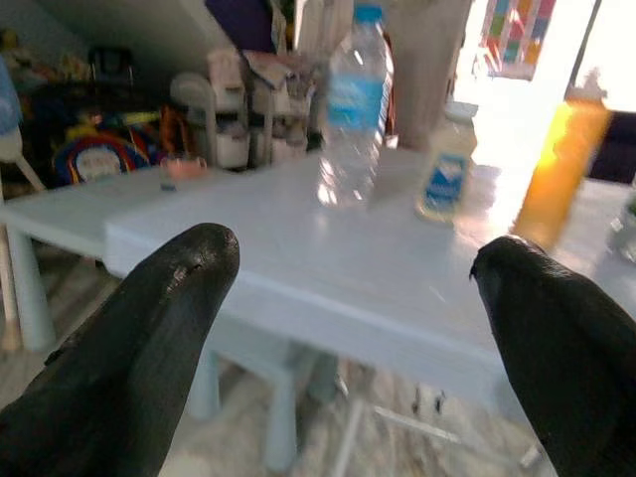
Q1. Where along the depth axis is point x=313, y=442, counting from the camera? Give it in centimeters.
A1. Around 103 cm.

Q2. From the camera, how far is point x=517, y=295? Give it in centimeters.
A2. That's 8 cm.

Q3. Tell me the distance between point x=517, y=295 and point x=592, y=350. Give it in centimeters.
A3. roughly 2 cm

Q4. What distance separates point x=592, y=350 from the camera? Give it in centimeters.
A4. Looks like 6 cm.

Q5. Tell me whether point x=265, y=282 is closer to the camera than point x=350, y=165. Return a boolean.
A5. True

